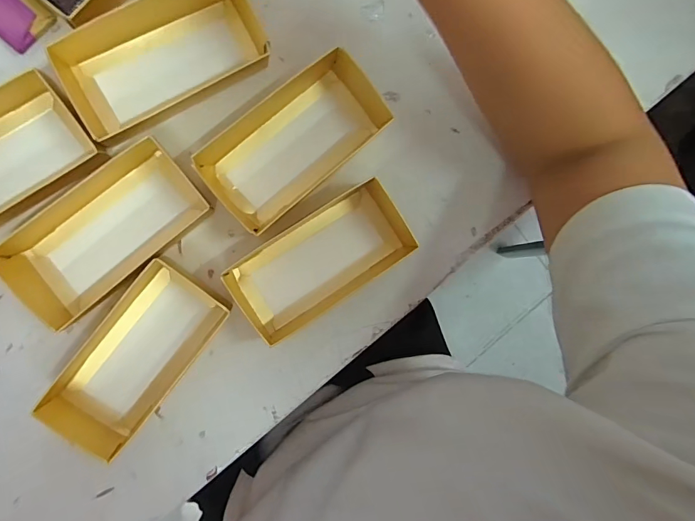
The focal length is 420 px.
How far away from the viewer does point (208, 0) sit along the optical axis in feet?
0.881

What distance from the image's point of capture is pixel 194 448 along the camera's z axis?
0.920ft

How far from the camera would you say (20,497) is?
261mm

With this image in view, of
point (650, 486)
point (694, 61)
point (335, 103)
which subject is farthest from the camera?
point (694, 61)

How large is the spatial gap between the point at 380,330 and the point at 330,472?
110 mm

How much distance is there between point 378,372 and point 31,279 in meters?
0.302

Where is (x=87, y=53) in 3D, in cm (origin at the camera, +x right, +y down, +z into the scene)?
(-16.2, -12.9, 25.2)

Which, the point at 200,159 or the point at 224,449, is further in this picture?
the point at 224,449

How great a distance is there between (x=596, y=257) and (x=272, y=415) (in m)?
0.220

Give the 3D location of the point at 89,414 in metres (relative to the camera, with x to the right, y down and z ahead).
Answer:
(-0.167, 0.100, 0.261)

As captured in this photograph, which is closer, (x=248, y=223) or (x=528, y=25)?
(x=528, y=25)

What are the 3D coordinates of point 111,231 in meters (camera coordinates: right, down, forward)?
(-0.154, -0.019, 0.264)

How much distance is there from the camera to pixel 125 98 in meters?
0.265

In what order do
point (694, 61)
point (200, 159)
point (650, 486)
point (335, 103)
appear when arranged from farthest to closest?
point (694, 61) > point (335, 103) > point (200, 159) > point (650, 486)

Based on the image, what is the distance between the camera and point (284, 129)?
0.284m

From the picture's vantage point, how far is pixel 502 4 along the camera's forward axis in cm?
20.6

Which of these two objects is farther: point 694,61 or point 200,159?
point 694,61

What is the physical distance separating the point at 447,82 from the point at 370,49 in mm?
58

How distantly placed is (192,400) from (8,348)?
4.69 inches

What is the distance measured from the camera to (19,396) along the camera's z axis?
25.5 centimetres

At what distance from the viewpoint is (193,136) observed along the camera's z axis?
0.892ft

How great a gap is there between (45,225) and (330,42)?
0.716 ft

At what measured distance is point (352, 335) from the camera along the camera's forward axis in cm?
29.8
